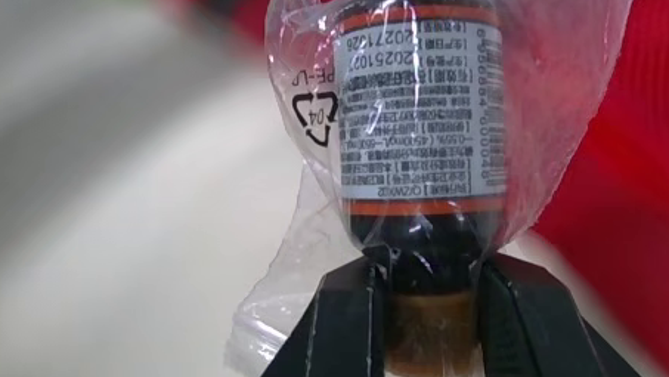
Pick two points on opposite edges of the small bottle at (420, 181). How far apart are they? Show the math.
True size ≈ 2.7 cm
Edges: (342, 184), (506, 179)
Size in pixels = sqrt((506 - 342)^2 + (184 - 179)^2) = 164 px
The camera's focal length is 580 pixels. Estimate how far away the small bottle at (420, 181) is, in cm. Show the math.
Depth = focal length * true size / size in pixels = 580 * 2.7 / 164 = 9.5 cm
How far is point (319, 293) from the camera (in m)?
0.083
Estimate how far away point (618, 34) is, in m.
0.109
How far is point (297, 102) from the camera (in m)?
0.107
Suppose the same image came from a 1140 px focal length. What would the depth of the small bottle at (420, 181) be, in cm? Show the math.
Depth = focal length * true size / size in pixels = 1140 * 2.7 / 164 = 18.8 cm
